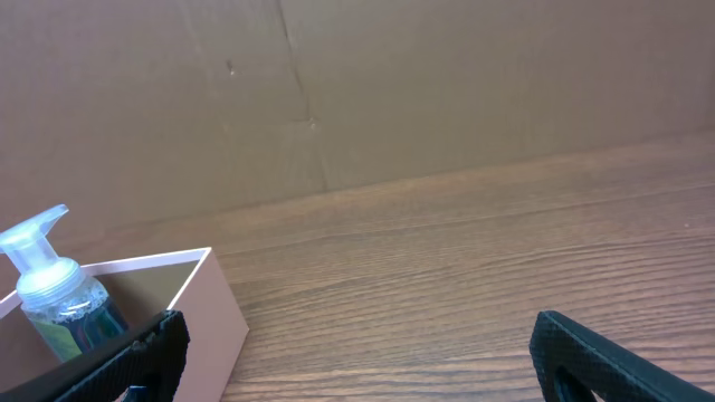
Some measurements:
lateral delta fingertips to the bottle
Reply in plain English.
Lining my fingers up with the bottle takes a sideways move of 22.8 centimetres to the left.

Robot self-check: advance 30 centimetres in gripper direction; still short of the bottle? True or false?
false

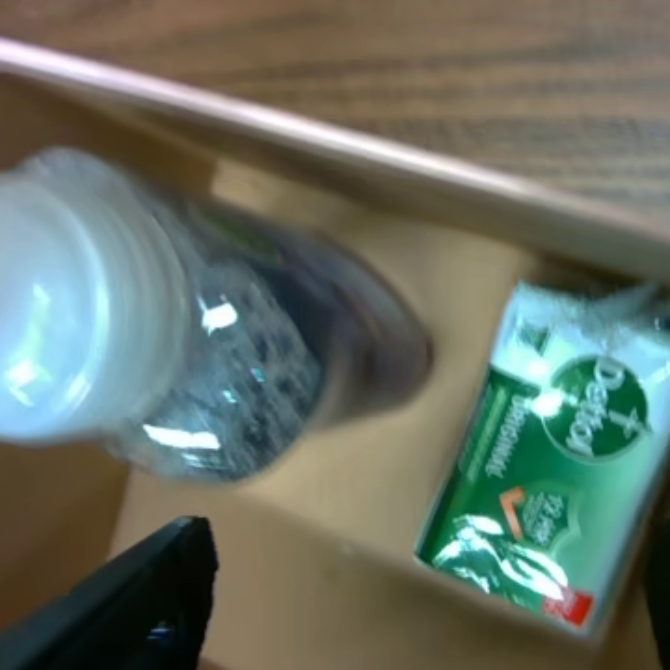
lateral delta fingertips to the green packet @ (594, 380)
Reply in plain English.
Lining my fingers up with the green packet takes a sideways move of 4.6 centimetres to the right.

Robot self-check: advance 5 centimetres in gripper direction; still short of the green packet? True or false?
true

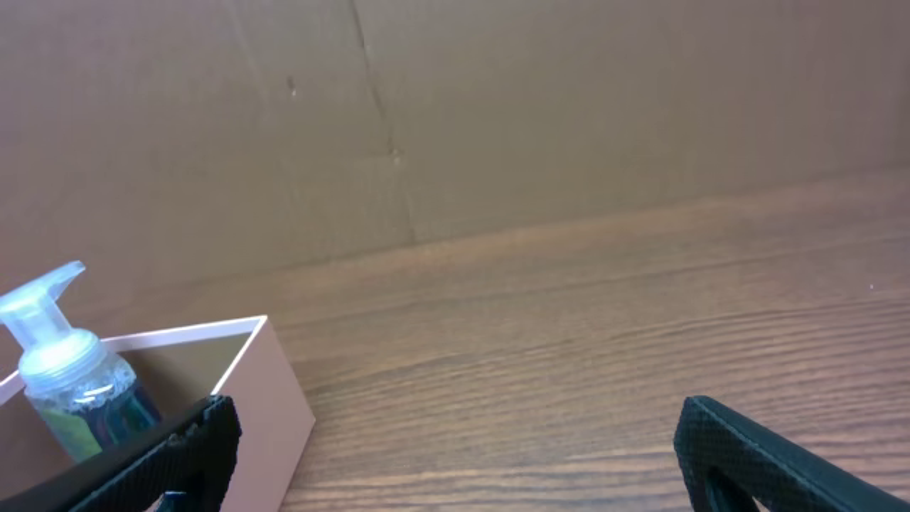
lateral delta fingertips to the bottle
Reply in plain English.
Lining my fingers up with the bottle takes a sideways move of 22.9 centimetres to the left.

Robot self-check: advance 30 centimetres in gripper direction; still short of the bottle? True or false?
false

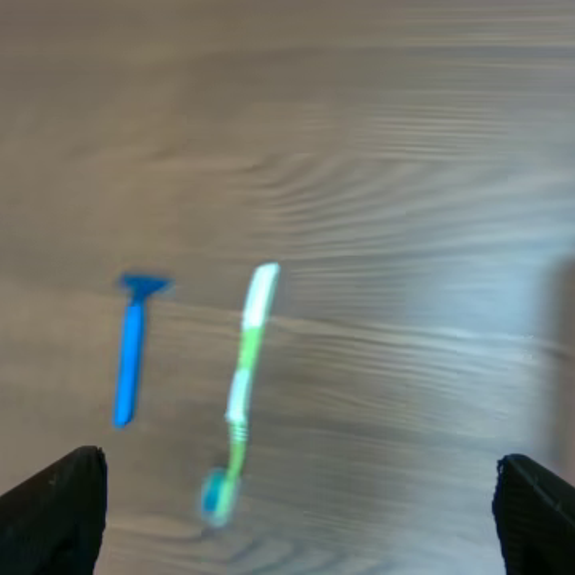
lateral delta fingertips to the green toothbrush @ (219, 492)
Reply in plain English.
Lining my fingers up with the green toothbrush takes a sideways move of 6.2 centimetres to the left.

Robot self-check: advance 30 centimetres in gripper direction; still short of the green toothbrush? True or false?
false

